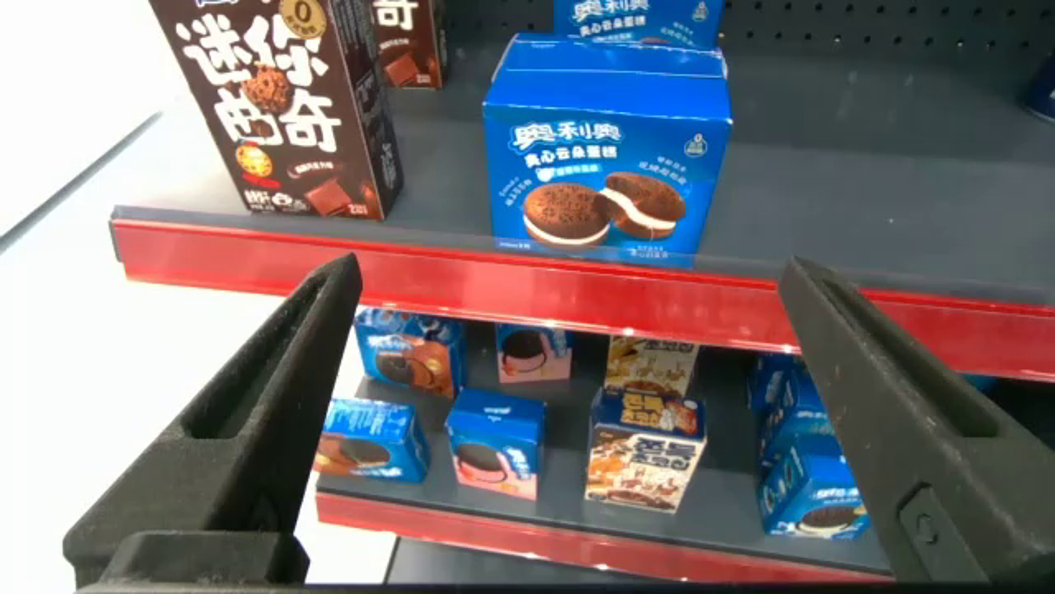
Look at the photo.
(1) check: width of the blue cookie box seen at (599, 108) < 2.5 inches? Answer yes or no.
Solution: No
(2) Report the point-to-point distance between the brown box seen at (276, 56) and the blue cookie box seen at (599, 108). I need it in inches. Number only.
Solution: 6.6
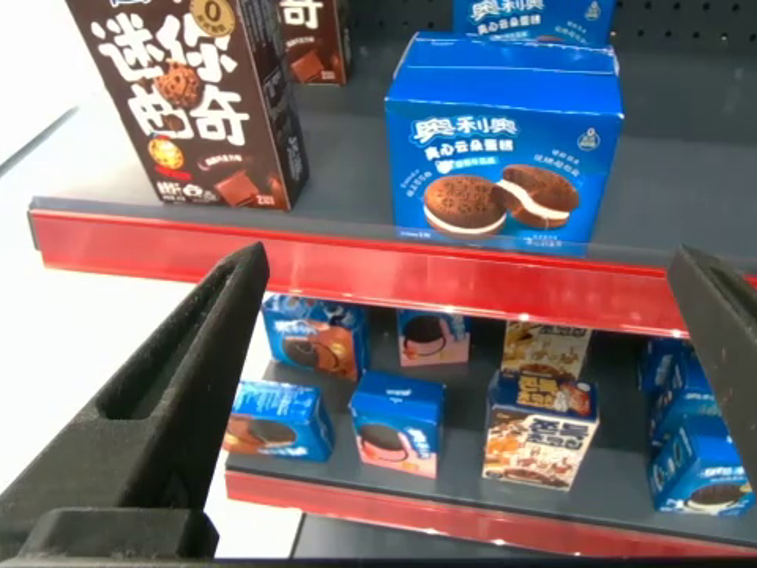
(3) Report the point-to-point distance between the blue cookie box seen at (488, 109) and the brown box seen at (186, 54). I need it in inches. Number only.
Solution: 6.4
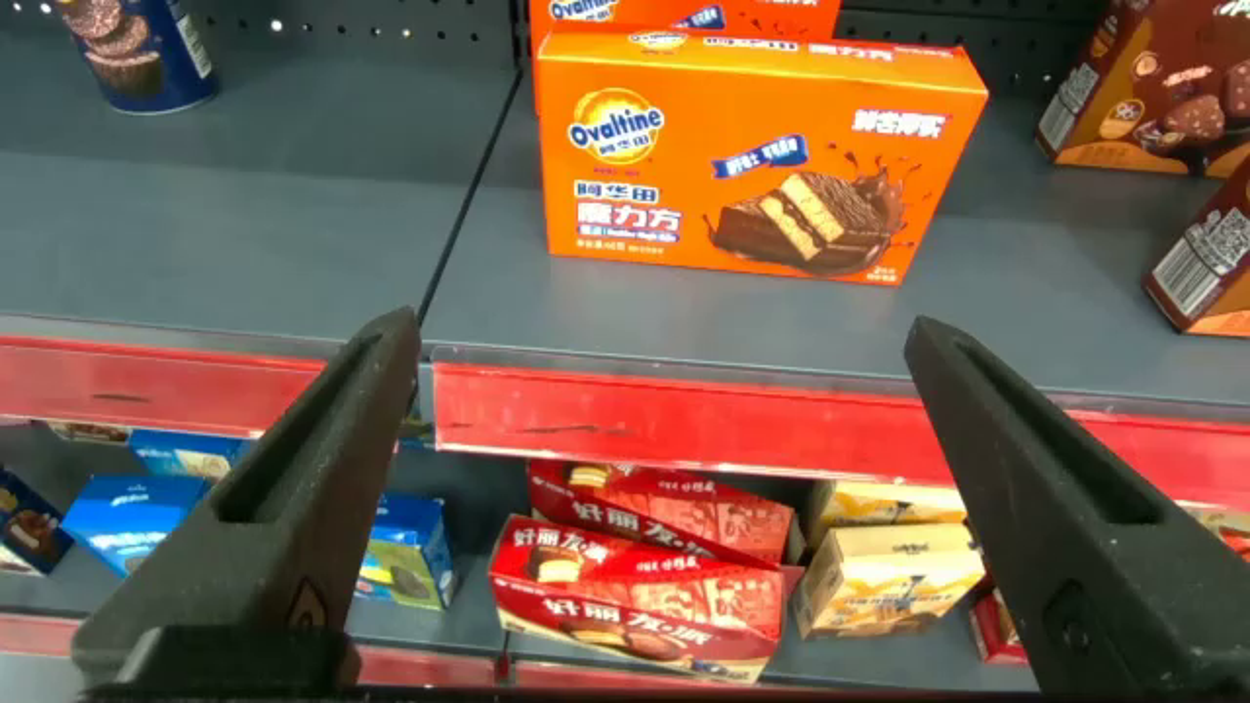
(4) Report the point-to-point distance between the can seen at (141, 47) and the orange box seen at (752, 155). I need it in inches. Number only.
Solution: 14.3
